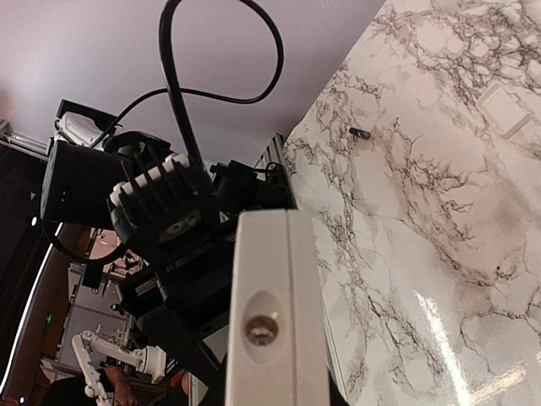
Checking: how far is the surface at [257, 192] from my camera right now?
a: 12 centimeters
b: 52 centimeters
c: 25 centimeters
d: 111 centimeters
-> b: 52 centimeters
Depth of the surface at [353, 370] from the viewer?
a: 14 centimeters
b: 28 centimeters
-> b: 28 centimeters
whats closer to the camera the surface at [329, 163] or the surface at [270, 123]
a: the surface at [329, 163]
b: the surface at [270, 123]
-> a: the surface at [329, 163]
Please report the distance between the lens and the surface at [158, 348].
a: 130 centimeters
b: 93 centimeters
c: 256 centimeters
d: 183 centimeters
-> b: 93 centimeters
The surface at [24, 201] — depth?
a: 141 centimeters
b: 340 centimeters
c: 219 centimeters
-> b: 340 centimeters
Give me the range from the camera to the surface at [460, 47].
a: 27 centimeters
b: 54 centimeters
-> a: 27 centimeters
